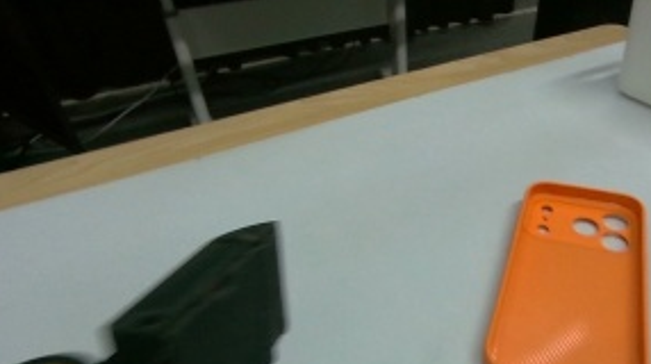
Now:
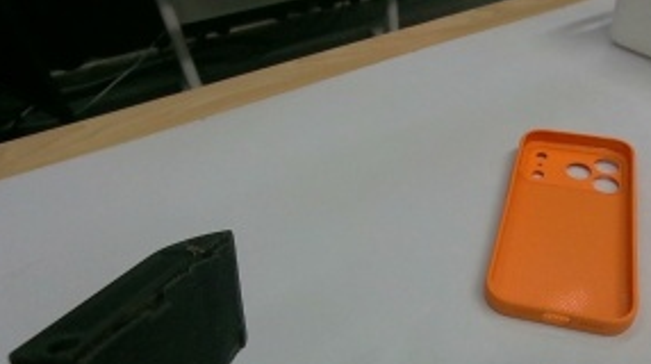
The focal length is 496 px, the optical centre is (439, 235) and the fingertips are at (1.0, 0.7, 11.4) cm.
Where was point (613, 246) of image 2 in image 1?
[622, 311]
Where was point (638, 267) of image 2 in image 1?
[649, 336]
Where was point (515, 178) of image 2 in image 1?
[519, 233]
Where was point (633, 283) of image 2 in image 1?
[645, 354]
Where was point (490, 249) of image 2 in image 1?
[490, 310]
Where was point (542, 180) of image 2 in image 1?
[548, 236]
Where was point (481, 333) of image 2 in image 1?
out of view
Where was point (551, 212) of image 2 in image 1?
[557, 271]
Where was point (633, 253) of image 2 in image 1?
[644, 320]
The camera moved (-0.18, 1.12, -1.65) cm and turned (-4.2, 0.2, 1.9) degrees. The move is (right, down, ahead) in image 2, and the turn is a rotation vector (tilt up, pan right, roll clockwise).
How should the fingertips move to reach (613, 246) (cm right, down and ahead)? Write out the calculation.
Match in image 1: (622, 311)
Lens distortion: small
With the camera's turn undone = (622, 311) rotated by (4.2, -0.2, -1.9) degrees = (620, 268)
Disparity in y = 268 - 246 = 22 px
Pixels from centre = 268 - 235 = 33 px
Depth = (focal length · move down - pixels from centre · move ahead) / disparity = (496 · 1.12 - 33 · (-1.65)) / 22 = (555.52 - (-54.45)) / 22 = 609.97 / 22 = 27.7 cm
Right of the camera = (x - centre x) · depth / focal length = (613 - 439) · 27.7 / 496 = 9.7 cm
Down from the camera = (y - centre y) · depth / focal length = (246 - 235) · 27.7 / 496 = 0.6 cm
Offset = (right, down, depth) - fingertips = (9.7, 0.6, 27.7) - (1.0, 0.7, 11.4) = (8.7, -0.1, 16.3) cm
Between the fingers? no
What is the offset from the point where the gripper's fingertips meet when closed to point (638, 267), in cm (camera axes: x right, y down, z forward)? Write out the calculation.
Match in image 1: (649, 336)
Lens distortion: small
With the camera's turn undone = (649, 336) rotated by (4.2, -0.2, -1.9) degrees = (647, 292)
Disparity in y = 292 - 267 = 25 px
Pixels from centre = 292 - 235 = 57 px
Depth = (focal length · move down - pixels from centre · move ahead) / disparity = (496 · 1.12 - 57 · (-1.65)) / 25 = (555.52 - (-94.05)) / 25 = 649.57 / 25 = 26.0 cm
Right of the camera = (x - centre x) · depth / focal length = (638 - 439) · 26.0 / 496 = 10.4 cm
Down from the camera = (y - centre y) · depth / focal length = (267 - 235) · 26.0 / 496 = 1.7 cm
Offset = (right, down, depth) - fingertips = (10.4, 1.7, 26.0) - (1.0, 0.7, 11.4) = (9.4, 1.0, 14.6) cm
Between the fingers? no
